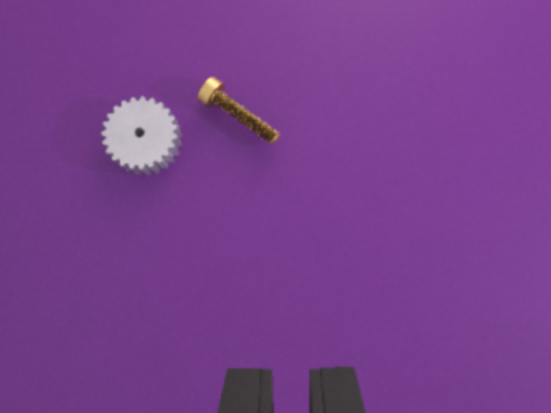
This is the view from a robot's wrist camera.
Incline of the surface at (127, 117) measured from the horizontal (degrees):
0
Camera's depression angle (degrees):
80
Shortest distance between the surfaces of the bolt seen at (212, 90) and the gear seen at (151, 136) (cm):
2.0
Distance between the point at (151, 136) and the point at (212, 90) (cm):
5.0
